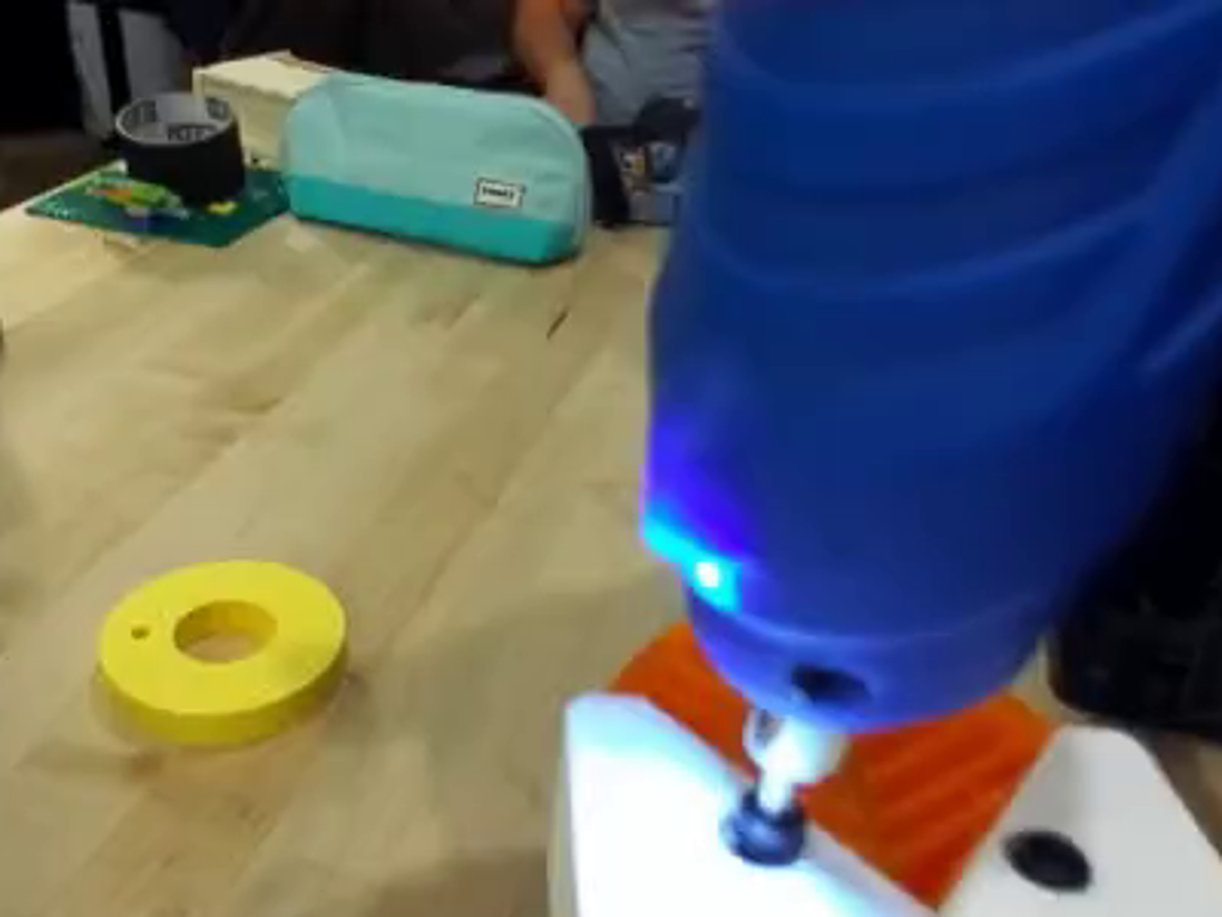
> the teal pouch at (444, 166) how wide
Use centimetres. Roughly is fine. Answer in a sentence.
It measures about 10cm.
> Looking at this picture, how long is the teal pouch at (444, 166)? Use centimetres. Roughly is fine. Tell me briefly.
Around 22cm long.
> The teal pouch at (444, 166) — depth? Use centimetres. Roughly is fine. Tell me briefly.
Close to 76cm.
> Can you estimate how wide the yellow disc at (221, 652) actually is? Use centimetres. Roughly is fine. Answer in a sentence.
It's about 9cm across.
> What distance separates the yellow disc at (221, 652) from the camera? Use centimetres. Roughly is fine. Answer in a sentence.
That's 42cm.
